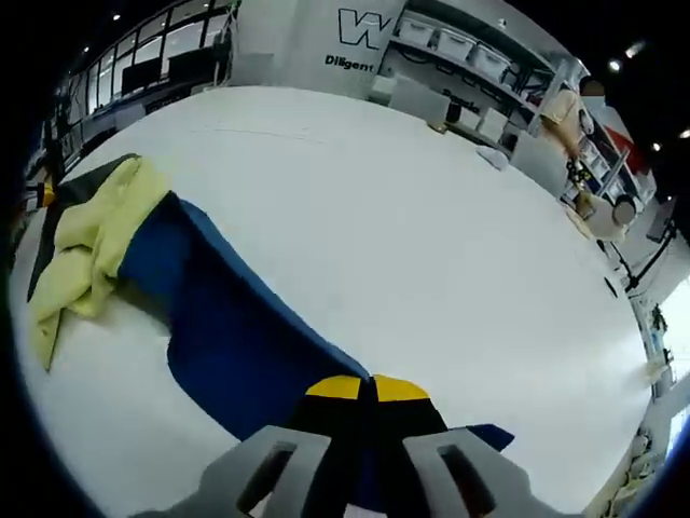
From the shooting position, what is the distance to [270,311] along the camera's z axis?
0.436 feet

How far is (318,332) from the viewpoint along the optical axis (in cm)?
14.3

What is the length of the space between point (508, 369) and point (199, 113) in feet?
2.489

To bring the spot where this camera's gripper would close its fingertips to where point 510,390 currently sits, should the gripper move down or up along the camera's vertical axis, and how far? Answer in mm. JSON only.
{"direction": "down", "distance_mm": 48}

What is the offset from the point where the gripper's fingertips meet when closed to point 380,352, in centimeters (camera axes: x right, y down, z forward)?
(0.3, -0.1, 1.7)

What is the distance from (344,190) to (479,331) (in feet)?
0.674

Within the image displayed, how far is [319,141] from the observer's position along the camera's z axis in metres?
0.331

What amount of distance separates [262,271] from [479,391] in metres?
0.190

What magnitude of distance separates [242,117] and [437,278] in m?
0.502

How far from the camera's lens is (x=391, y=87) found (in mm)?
1336

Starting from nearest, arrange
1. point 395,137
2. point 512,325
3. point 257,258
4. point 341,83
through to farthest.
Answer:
point 257,258, point 512,325, point 395,137, point 341,83

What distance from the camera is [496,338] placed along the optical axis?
0.175 meters

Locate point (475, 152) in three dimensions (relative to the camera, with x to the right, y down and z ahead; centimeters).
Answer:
(41.6, -41.7, 65.0)

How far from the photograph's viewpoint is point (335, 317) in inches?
6.03

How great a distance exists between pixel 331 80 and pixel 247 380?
2655 millimetres

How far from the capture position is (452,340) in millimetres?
164

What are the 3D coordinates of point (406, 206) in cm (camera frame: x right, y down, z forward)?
(5.9, -7.7, 26.3)

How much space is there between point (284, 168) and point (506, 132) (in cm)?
253.9

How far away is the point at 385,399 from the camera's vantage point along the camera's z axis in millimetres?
80

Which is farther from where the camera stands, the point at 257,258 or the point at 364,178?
the point at 364,178

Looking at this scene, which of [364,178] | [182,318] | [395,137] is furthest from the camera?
[395,137]

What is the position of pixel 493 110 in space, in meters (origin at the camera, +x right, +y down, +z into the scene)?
(1.213, -1.438, 1.397)

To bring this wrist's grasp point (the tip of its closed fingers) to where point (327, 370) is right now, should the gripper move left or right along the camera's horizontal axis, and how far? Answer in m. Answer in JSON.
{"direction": "left", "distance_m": 0.029}

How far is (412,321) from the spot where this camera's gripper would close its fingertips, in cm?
5.2

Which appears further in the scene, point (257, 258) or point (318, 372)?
point (257, 258)

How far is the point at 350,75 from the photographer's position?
1.712 m

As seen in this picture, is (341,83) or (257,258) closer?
(257,258)
